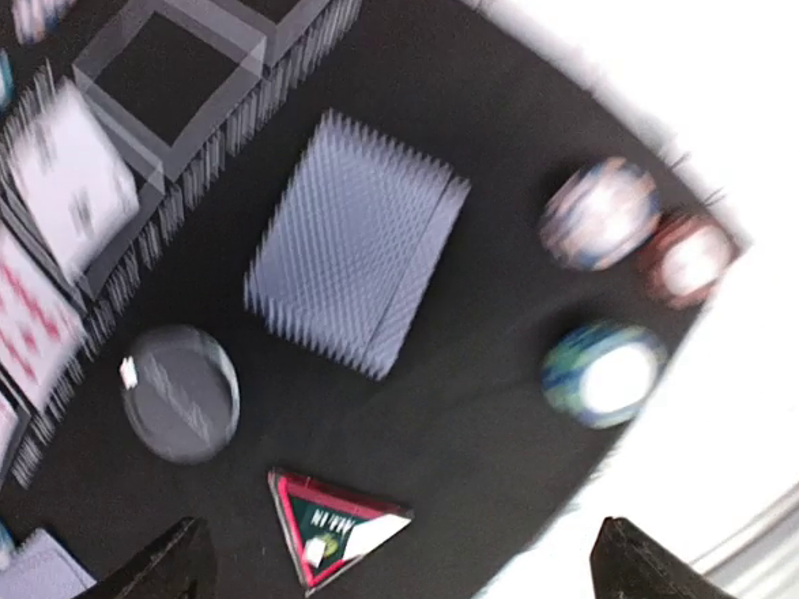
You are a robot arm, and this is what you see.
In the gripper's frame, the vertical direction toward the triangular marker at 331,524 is down.
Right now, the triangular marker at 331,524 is 13.0 cm from the gripper tips.
